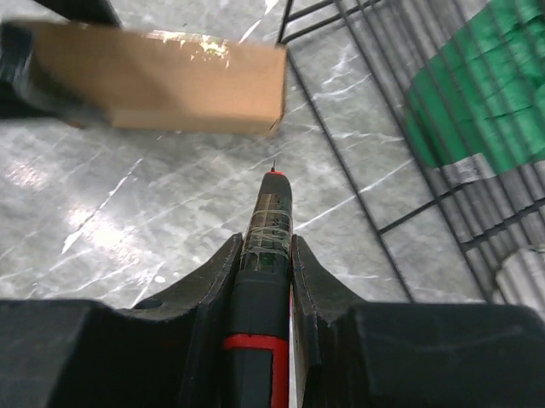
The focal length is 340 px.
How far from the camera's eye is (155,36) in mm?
222

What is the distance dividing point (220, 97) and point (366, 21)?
21.2 cm

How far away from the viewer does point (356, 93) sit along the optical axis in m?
0.34

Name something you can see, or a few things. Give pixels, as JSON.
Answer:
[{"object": "red band", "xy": [255, 342]}]

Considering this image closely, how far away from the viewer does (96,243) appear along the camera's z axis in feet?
1.01

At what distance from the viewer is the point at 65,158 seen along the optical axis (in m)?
0.31

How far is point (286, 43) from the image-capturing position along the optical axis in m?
0.33

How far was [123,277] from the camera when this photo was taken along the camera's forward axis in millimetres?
310

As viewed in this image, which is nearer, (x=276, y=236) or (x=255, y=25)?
(x=276, y=236)

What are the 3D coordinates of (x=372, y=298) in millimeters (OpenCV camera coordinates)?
(96, 99, 342)

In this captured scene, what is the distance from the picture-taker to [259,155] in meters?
0.33

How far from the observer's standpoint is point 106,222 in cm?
31.0

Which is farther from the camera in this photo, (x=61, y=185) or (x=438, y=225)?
(x=438, y=225)

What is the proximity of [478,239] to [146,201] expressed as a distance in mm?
273

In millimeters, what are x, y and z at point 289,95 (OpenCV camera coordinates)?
(11, -107, 335)

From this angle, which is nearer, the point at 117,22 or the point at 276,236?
the point at 276,236

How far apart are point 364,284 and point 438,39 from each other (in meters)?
0.27

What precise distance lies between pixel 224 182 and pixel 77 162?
13.6 centimetres
